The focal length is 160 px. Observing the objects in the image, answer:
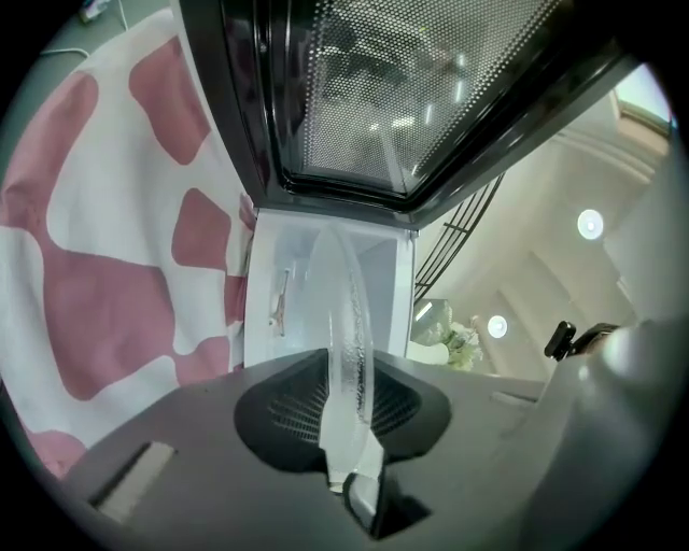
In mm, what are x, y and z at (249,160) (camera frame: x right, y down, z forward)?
(-82, -100, 116)

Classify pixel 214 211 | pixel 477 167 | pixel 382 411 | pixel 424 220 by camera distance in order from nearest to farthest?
pixel 382 411 → pixel 477 167 → pixel 214 211 → pixel 424 220

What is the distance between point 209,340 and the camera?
0.136 meters

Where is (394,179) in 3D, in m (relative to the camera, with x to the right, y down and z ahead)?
(0.056, -0.100, 0.154)

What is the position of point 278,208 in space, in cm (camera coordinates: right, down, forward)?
(-8.1, -8.4, 19.2)

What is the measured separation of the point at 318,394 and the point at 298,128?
7.88 inches

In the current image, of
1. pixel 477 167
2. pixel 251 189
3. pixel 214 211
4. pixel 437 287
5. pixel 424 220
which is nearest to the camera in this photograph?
pixel 477 167

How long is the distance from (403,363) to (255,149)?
0.630 ft

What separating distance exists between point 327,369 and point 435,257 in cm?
340.8

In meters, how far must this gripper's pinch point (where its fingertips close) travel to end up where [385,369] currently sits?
0.033

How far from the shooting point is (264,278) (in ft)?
0.671

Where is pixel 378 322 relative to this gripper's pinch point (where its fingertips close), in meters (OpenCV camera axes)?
(0.051, 0.025, 0.142)

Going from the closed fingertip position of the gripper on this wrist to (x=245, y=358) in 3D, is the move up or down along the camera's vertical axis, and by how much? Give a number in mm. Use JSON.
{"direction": "down", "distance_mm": 67}

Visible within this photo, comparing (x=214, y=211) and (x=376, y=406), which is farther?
(x=214, y=211)

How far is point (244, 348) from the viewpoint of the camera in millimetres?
195

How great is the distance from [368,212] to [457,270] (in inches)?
154.50

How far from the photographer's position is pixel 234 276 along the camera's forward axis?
186mm

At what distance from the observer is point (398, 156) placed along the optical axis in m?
0.125

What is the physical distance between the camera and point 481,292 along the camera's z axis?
3643 millimetres

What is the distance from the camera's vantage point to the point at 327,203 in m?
0.183

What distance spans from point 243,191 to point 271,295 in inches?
5.60

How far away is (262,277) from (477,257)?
409.0 cm

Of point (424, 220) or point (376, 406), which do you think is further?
point (424, 220)

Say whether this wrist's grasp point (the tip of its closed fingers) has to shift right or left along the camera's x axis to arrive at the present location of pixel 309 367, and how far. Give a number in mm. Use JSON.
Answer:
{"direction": "left", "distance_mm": 27}

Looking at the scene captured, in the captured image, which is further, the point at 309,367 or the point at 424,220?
the point at 424,220

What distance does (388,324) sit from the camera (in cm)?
23.4

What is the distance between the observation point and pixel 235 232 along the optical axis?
0.176 m
